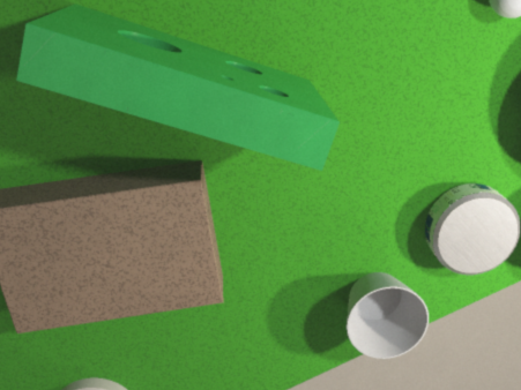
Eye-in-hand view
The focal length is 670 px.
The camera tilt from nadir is 20°.
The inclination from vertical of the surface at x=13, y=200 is 0°.
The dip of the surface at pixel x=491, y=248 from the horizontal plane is 0°.
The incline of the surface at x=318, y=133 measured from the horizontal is 0°.
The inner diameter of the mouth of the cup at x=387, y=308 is 7.6 cm.
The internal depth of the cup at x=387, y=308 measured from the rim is 5.4 cm.
